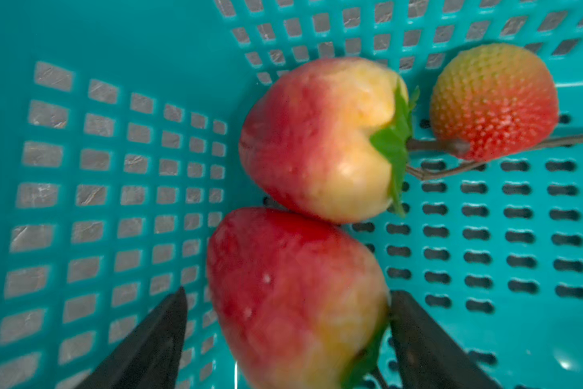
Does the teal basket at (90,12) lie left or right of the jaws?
left
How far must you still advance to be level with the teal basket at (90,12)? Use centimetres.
3.1
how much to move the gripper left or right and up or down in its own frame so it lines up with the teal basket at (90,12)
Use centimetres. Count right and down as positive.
[-5.7, -8.7]
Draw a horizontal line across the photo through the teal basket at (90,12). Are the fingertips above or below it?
below
